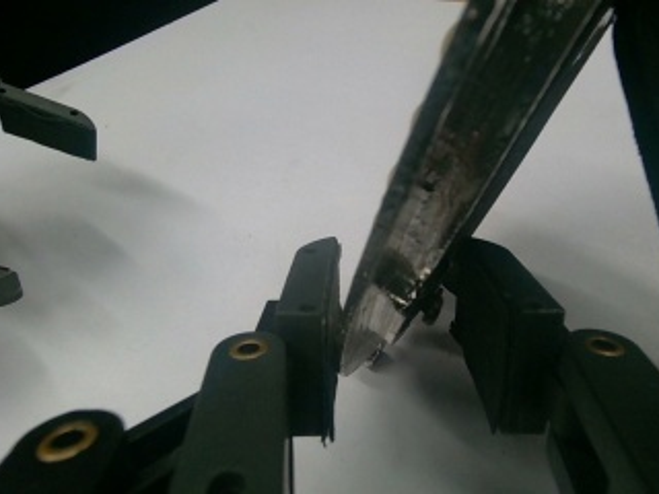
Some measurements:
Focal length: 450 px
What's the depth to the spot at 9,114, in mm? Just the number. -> 222
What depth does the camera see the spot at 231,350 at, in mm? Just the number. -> 70
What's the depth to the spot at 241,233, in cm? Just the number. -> 22.0
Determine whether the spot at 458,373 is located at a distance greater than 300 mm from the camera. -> No.
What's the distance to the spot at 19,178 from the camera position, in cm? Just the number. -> 29.7
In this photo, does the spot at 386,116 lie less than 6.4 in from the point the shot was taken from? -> No.
